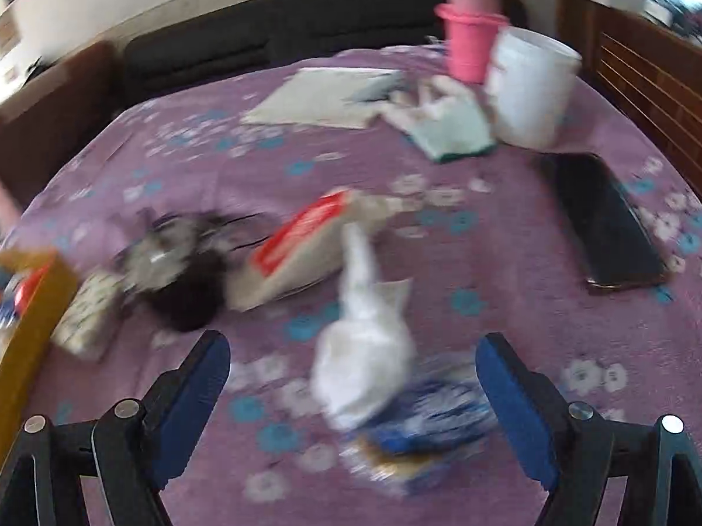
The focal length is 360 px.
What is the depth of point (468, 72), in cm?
44.4
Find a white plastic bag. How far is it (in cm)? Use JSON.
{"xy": [365, 351], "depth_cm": 16.4}
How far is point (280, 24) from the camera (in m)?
1.260
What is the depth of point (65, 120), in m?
1.146
